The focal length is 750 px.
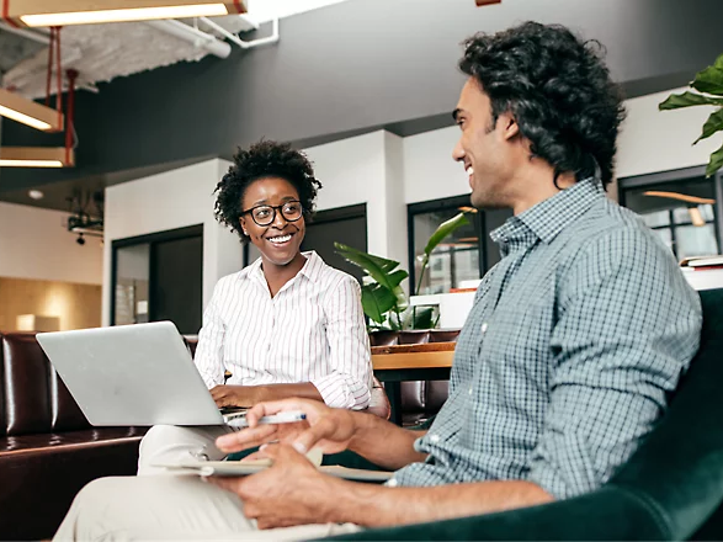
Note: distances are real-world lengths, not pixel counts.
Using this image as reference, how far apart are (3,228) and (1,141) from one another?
192 centimetres

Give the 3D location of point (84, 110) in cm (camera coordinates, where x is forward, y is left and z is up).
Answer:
(764, 282, 164)

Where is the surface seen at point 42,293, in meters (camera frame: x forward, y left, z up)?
(10.46, 4.44, -0.32)

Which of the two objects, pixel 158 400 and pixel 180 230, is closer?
pixel 158 400

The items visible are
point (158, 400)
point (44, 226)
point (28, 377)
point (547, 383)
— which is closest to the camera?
point (547, 383)

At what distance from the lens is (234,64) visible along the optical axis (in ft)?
21.9

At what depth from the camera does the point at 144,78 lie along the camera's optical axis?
7240mm

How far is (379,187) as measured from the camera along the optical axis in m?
6.21

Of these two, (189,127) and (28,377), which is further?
(189,127)

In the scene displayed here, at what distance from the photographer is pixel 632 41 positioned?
490 centimetres

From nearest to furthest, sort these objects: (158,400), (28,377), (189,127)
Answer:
(158,400) < (28,377) < (189,127)

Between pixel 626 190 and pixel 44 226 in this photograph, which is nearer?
pixel 626 190

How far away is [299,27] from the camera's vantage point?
249 inches

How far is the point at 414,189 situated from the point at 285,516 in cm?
552

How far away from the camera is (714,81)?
101 inches

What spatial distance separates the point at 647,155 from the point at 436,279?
1.98 metres

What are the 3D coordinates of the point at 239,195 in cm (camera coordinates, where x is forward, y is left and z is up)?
(239, 39, 24)

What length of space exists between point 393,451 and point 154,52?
621 centimetres

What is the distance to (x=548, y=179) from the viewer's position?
115cm

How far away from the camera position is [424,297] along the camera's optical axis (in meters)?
4.65

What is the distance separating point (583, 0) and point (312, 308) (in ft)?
13.0

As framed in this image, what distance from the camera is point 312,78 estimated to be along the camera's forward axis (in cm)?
621

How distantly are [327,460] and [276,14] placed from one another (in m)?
5.65
